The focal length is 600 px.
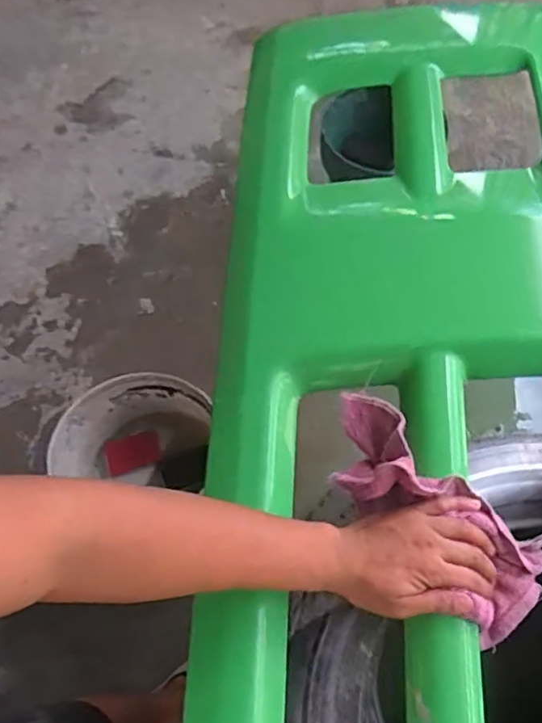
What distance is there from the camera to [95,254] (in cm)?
171.2

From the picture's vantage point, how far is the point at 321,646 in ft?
1.679

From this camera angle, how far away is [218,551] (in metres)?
0.431

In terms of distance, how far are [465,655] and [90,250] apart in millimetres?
1476

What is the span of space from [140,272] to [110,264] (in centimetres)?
7.2

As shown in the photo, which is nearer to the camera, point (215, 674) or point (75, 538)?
point (75, 538)

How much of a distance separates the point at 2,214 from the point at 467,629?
160.0 cm

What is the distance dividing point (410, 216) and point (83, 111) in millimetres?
1406

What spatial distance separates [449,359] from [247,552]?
301 mm

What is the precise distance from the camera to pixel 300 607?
0.539 m

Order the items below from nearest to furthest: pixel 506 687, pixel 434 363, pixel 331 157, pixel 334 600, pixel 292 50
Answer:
pixel 334 600
pixel 434 363
pixel 506 687
pixel 292 50
pixel 331 157

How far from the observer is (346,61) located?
103.9 cm

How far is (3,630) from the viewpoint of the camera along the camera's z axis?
49.74 inches

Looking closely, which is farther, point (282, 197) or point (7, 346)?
point (7, 346)

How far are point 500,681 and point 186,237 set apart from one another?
1.317 meters

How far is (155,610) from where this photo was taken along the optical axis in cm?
124.1

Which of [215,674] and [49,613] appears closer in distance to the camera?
[215,674]

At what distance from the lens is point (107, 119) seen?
1.867 meters

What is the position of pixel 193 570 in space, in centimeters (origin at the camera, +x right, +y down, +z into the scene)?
(-5.2, 14.9, 42.2)

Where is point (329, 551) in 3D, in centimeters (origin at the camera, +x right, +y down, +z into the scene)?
(4.9, 16.0, 48.3)

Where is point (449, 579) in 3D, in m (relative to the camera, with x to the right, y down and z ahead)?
(0.152, 0.187, 0.475)

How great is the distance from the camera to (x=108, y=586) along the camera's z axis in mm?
401

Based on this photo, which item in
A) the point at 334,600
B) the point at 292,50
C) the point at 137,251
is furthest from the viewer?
the point at 137,251
